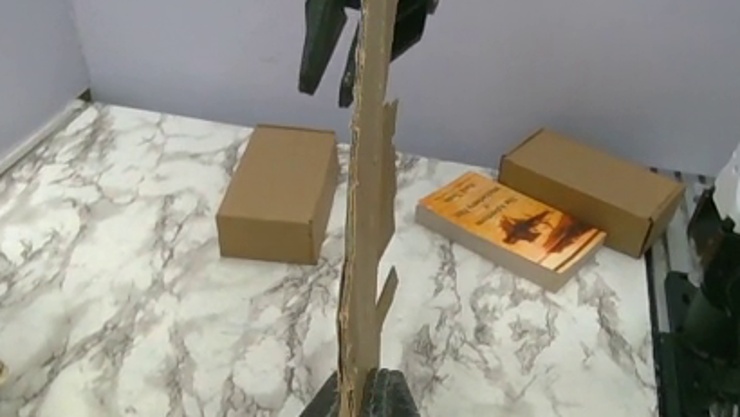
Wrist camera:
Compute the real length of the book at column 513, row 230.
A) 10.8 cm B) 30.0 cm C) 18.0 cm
C)
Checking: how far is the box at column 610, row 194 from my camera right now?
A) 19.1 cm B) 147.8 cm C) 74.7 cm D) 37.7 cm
C)
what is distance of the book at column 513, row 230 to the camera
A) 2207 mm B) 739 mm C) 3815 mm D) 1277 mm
B)
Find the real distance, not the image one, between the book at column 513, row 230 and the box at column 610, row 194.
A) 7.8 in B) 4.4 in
B)
